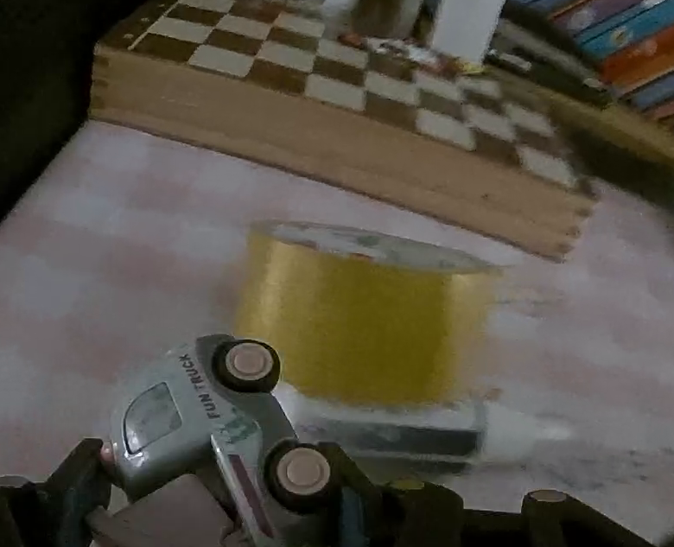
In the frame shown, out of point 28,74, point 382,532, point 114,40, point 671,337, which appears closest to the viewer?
point 382,532

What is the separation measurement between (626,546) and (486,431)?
0.126 m

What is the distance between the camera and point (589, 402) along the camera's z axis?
279mm

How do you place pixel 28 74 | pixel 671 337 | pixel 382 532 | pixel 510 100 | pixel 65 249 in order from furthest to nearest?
1. pixel 510 100
2. pixel 671 337
3. pixel 28 74
4. pixel 65 249
5. pixel 382 532

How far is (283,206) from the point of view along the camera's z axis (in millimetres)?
313

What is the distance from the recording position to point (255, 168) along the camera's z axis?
0.330 m

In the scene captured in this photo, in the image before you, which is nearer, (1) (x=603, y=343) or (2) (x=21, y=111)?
(2) (x=21, y=111)

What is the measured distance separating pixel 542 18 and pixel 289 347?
412 mm

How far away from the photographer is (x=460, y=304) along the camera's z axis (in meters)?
0.195

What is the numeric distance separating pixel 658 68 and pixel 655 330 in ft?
0.908

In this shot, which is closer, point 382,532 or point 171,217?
point 382,532

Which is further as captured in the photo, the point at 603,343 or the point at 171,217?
the point at 603,343

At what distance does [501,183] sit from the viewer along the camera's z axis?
32.8cm

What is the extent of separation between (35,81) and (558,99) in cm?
36.2

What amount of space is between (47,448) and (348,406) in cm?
9.5

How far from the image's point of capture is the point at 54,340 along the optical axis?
213 mm

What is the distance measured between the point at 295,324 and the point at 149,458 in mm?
78

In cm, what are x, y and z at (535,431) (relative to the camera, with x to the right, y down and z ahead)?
(7.5, 5.6, 22.7)

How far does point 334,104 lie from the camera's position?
0.315 meters

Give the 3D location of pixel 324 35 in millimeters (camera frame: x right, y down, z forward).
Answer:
(-4, -148, 386)

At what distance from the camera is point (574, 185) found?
335mm

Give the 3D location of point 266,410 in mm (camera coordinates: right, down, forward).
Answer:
(-13, 27, 124)

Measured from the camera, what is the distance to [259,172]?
12.90 inches
